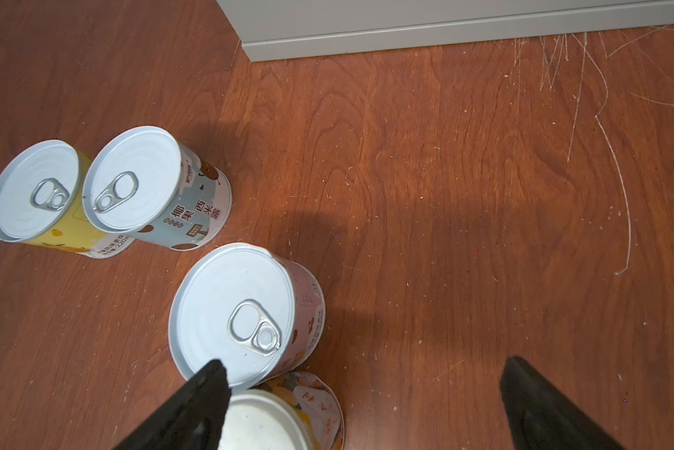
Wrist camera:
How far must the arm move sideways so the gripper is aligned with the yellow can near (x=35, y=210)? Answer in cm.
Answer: About 23.2 cm left.
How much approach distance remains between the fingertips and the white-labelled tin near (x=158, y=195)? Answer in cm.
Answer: Something like 11.8 cm.
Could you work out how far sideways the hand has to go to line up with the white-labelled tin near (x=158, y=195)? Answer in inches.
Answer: Should be 5.3 in left.
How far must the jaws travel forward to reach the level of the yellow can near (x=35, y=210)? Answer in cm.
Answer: 12.7 cm ahead.
